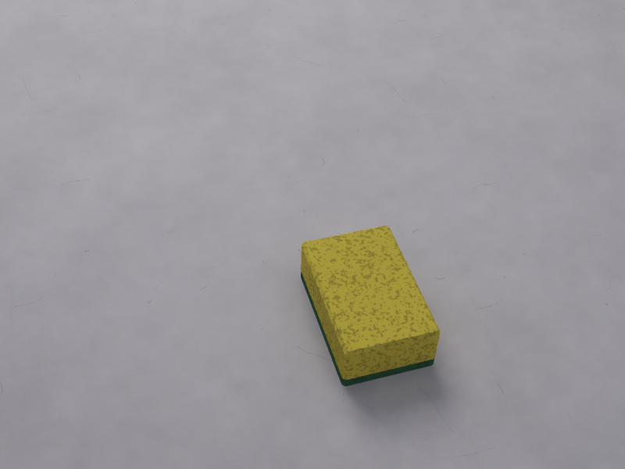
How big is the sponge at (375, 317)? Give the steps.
Real span ~ 9.7 cm
Edge pixels: (343, 233), (396, 373)
Span in the image = sqrt((396 - 343)**2 + (373 - 233)**2) = 150 px
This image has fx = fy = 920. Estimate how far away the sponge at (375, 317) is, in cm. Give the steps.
Distance from the camera = focal length * real span / span in the image = 920 * 9.7 / 150 = 59.5 cm
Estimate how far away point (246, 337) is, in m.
0.58
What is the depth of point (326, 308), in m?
0.56
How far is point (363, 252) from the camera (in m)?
0.59
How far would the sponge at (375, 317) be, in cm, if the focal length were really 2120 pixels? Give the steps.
Distance from the camera = focal length * real span / span in the image = 2120 * 9.7 / 150 = 137.1 cm
